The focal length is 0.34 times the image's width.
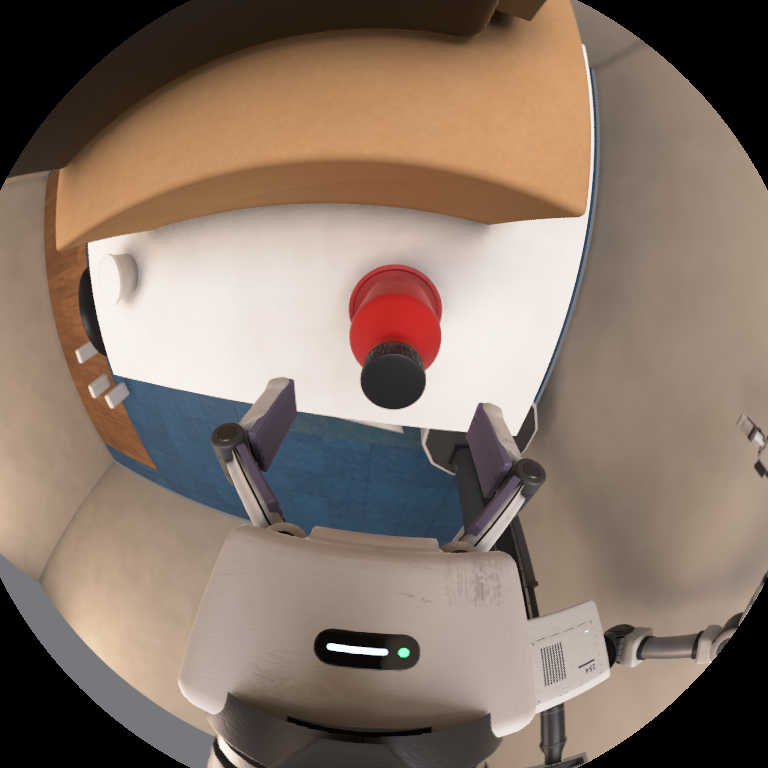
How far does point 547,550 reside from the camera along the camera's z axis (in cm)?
91.0

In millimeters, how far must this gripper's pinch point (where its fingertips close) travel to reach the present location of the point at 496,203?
189

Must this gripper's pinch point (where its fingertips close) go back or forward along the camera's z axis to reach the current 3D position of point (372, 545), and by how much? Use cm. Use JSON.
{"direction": "back", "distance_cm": 8.3}

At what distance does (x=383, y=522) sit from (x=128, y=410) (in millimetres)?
2674

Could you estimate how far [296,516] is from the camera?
2103mm

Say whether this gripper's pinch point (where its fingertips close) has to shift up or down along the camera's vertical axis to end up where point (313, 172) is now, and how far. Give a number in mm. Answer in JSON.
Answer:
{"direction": "up", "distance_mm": 165}

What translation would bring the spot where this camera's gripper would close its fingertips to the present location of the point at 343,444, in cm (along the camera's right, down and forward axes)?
(-24.9, 35.8, 141.3)

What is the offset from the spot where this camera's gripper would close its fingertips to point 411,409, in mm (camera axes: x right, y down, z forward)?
(50, 33, 334)

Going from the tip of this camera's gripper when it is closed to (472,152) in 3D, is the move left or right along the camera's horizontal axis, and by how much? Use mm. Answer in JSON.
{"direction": "right", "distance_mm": 52}

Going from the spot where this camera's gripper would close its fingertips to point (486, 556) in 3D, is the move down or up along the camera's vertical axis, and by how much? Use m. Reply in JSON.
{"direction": "down", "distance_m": 0.027}

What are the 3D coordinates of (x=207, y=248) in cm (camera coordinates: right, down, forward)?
(-30.1, -23.1, 32.7)

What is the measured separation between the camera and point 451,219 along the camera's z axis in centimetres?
30.2

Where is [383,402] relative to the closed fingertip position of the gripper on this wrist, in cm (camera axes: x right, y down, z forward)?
(-0.1, -0.2, 1.9)

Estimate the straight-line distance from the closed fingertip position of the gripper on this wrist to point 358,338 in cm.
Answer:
7.5

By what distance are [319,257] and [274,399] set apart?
303mm

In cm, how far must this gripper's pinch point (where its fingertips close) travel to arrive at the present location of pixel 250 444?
6.9

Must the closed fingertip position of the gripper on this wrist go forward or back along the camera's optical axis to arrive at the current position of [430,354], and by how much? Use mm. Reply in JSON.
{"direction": "forward", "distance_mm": 58}

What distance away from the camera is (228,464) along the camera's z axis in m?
0.084

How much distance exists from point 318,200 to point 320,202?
0.066 feet

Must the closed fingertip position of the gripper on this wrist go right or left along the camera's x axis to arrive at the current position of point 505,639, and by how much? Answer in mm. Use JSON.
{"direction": "right", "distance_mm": 24}
